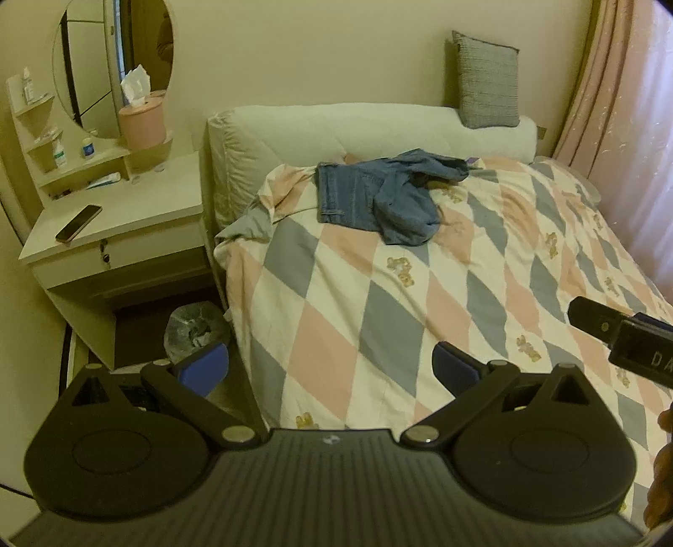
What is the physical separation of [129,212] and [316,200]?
516 millimetres

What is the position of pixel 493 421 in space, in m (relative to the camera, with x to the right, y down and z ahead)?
(0.038, 0.037, 0.060)

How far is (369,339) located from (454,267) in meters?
0.28

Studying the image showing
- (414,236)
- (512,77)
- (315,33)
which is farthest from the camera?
(512,77)

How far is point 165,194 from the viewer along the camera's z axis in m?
0.78

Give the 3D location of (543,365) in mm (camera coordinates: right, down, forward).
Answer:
(500, 232, 586)

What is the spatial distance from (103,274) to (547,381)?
1.36 meters

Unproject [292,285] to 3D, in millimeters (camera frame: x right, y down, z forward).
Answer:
(-80, 38, 641)

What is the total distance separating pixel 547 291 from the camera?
762mm

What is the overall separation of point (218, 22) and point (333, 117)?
505mm

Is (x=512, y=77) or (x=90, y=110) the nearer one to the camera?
(x=512, y=77)

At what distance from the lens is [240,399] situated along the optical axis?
1.05 metres

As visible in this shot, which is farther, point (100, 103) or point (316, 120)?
point (100, 103)

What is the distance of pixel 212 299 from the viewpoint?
132.4 centimetres

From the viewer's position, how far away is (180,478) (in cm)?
4.4

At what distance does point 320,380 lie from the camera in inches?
21.33

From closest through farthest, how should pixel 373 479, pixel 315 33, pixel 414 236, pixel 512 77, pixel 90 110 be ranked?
1. pixel 373 479
2. pixel 414 236
3. pixel 315 33
4. pixel 512 77
5. pixel 90 110

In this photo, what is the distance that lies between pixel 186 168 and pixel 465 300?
0.89m

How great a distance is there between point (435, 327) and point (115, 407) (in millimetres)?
595

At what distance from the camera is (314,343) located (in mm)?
577

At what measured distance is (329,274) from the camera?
637mm

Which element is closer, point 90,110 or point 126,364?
point 126,364

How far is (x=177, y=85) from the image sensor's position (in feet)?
2.56
